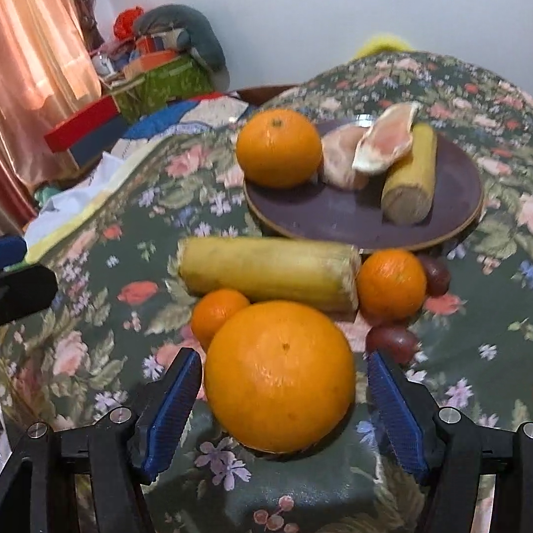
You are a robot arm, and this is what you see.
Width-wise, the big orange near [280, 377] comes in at 2.3 in.
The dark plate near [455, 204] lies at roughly 7.6 in from the camera.
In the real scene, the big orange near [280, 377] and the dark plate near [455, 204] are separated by 7.0 in, point to point.
